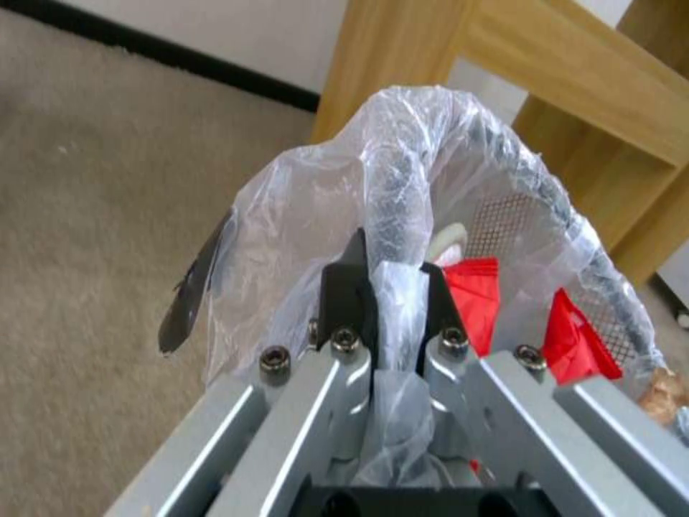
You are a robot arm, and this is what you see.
the surface at (350, 292) further than 17 cm from cam Answer: no
Of the surface at (191, 238) and the surface at (32, 458), which is a longer way from the camera? Answer: the surface at (191, 238)
How much distance separates the camera from the surface at (92, 42) (centimetres)? Answer: about 86.0 cm
nearer the camera? the surface at (54, 485) or the surface at (670, 128) Answer: the surface at (54, 485)
What's the camera's distance to the surface at (52, 435) (centimetres)? Answer: about 39.5 cm
